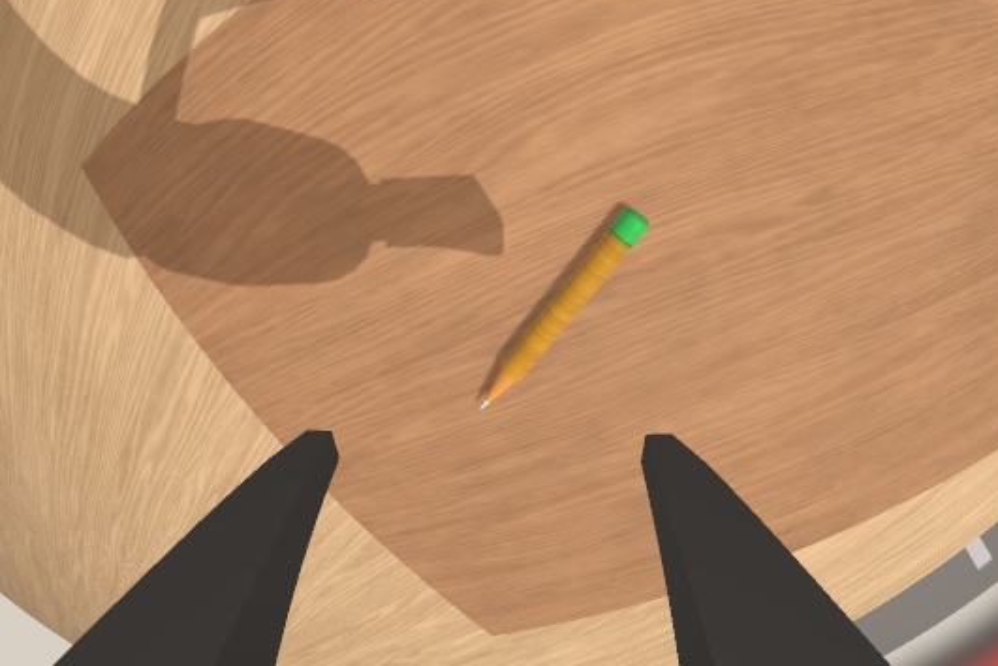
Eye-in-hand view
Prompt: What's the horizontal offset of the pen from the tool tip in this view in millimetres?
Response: Looks like 23 millimeters right.

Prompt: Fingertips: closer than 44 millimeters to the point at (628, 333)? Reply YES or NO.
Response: NO.

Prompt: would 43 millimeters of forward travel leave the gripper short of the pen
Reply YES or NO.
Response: YES.

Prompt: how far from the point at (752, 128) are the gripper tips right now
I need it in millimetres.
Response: About 136 millimeters from the point at (752, 128).

